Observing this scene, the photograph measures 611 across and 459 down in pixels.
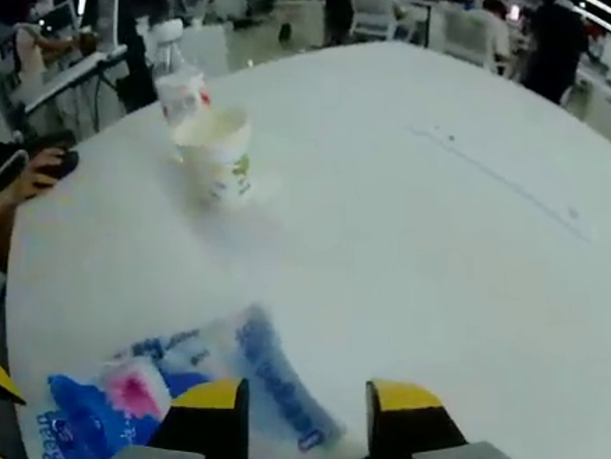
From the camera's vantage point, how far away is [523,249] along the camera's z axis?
0.226m

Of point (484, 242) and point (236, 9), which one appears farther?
point (236, 9)

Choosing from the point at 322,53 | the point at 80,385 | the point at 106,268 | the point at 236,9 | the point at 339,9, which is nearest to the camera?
the point at 80,385

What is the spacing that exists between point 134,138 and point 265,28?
5.385 m

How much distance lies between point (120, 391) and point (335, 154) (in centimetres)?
31.1

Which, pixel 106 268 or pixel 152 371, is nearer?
pixel 152 371

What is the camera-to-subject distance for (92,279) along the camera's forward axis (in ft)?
0.747

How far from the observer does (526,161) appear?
1.092ft

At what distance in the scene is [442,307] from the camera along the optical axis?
0.195 meters

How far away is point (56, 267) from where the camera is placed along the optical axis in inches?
9.49

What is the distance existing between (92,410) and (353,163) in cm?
32.4

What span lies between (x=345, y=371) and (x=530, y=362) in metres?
0.143

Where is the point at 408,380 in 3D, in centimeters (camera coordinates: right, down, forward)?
(6.5, 9.4, 16.1)

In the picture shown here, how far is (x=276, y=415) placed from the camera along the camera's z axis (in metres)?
0.141

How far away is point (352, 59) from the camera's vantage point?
2.154 feet

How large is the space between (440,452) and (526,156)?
0.452m

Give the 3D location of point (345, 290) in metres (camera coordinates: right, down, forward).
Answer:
(0.029, 0.044, 0.211)

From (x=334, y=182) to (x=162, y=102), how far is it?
204 millimetres

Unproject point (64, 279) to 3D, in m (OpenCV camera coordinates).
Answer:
(-0.250, 0.046, 0.229)

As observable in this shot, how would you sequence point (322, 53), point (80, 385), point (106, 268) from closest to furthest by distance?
point (80, 385), point (106, 268), point (322, 53)

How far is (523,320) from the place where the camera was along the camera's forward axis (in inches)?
7.03

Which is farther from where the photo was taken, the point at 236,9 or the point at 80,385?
the point at 236,9

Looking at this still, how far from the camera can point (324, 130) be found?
1.244ft
